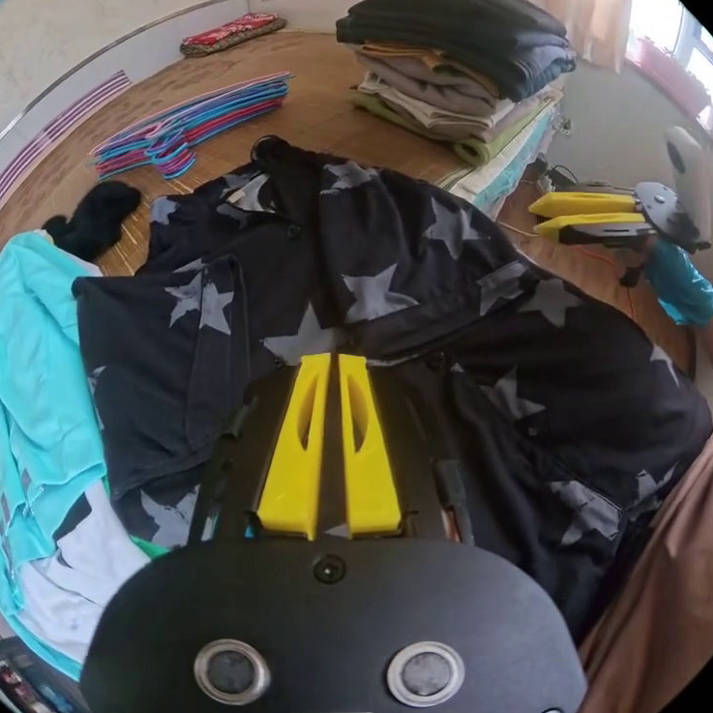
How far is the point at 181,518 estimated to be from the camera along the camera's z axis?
0.17m

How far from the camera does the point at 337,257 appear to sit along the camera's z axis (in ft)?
0.92

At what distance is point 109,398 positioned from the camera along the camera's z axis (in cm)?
18.0

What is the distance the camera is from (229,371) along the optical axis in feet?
0.73

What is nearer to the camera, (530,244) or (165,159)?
(165,159)

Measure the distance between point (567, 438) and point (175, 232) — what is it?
50.8 cm

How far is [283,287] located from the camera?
0.873 ft

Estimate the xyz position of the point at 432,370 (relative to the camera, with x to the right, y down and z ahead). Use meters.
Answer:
(0.072, 0.013, 0.252)

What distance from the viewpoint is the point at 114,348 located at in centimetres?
20.1

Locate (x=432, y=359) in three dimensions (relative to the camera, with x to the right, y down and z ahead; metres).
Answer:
(0.073, 0.003, 0.256)

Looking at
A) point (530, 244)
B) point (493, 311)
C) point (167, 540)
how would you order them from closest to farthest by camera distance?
point (167, 540), point (493, 311), point (530, 244)

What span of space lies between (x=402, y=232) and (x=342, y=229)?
0.07 m

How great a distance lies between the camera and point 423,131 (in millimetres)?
389

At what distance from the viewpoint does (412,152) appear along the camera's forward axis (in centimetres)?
38.3

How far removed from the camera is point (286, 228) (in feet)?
0.95

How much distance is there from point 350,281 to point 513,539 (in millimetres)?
286

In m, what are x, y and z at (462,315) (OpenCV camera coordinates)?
(0.110, -0.042, 0.270)

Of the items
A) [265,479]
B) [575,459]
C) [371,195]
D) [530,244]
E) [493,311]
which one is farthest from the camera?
[530,244]

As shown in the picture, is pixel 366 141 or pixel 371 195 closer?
pixel 371 195

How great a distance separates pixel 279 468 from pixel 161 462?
174mm

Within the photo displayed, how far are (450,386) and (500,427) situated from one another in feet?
0.20

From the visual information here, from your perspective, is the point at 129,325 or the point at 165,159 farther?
the point at 165,159

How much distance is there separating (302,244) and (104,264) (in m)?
0.34
